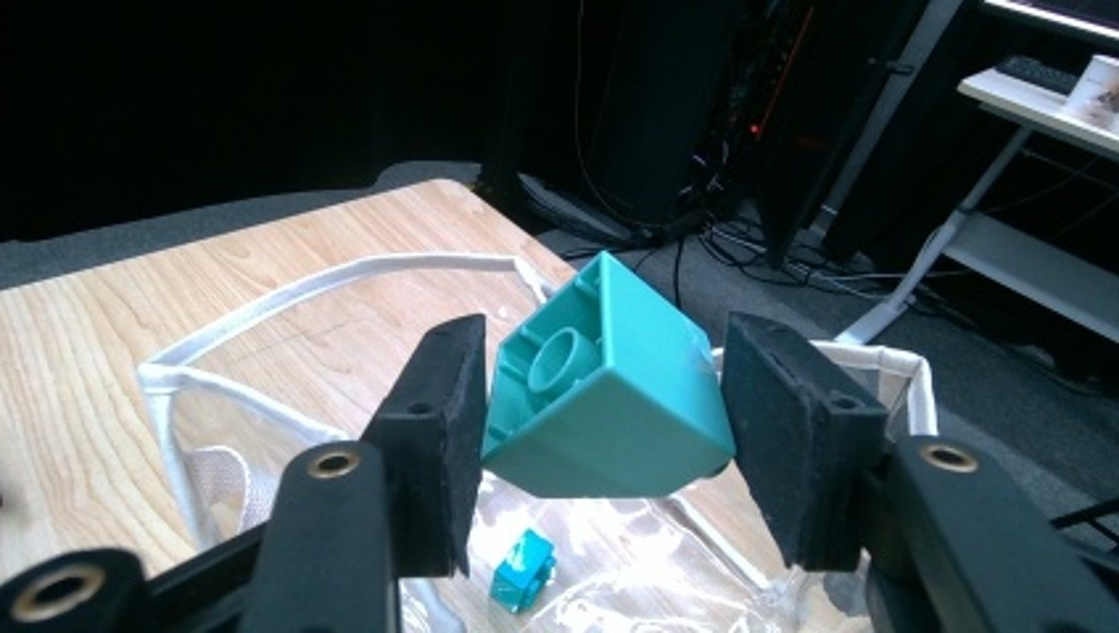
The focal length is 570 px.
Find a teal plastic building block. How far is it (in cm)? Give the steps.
Location: (523, 573)
Endpoints: (504, 559), (541, 584)
Size in pixels = √((541 - 504)² + (584 - 559)²) = 45 px
Actual size ≈ 2.4 cm
Depth = focal length × actual size / size in pixels = 570 × 2.4 / 45 = 30.4 cm
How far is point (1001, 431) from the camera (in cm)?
153.7
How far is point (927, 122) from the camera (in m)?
1.71
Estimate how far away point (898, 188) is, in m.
1.87
